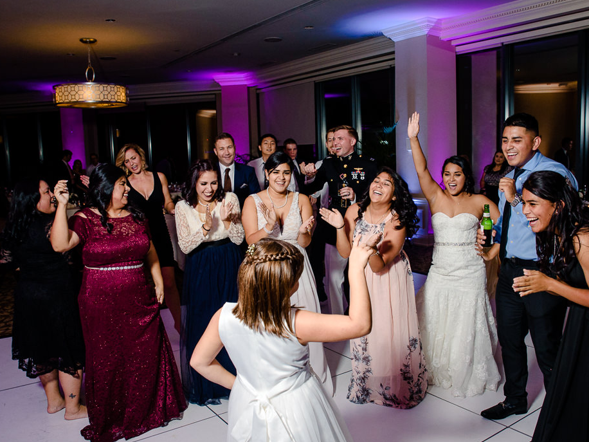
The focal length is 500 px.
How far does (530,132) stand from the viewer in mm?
2720

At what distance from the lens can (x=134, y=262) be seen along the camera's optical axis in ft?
9.42

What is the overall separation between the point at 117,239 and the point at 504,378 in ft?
8.87

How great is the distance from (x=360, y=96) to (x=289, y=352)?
30.4ft

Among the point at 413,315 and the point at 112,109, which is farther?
the point at 112,109

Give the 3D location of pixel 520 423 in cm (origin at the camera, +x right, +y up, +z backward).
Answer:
(128, -114, -280)

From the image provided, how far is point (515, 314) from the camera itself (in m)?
2.67

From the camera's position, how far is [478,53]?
8184 millimetres

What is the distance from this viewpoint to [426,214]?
8.47 meters

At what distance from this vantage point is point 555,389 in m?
1.99

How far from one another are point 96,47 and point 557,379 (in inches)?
359

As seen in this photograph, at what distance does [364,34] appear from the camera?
8.65 m

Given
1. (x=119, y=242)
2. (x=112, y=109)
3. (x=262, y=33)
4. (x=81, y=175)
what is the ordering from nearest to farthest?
(x=119, y=242), (x=81, y=175), (x=262, y=33), (x=112, y=109)

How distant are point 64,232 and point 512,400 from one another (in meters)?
2.67

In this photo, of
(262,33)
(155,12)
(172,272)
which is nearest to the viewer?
(172,272)

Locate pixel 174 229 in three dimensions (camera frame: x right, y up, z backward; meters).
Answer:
(-1.74, -0.12, -7.37)

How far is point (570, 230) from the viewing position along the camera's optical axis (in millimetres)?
1994

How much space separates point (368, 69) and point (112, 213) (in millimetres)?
7703

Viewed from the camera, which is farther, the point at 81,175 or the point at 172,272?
the point at 172,272

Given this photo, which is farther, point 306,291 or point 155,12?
point 155,12

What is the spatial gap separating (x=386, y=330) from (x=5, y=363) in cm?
310

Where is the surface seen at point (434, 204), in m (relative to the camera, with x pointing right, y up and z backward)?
(0.92, 0.10, -3.27)

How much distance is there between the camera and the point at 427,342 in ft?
10.7
